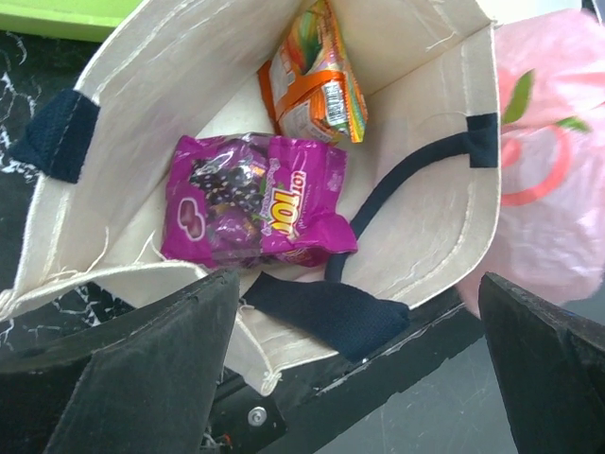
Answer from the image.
Query: Based on the image, should the gripper go right or left to line up with the purple snack packet?
Result: Left
Query: answer left or right: which way must the grocery bag @ <168, 82> move to be horizontally centred in the image?
Result: Right
Query: Using the grocery bag @ <168, 82> as the origin, is the purple snack packet up or down along the image's vertical axis?
Result: Down
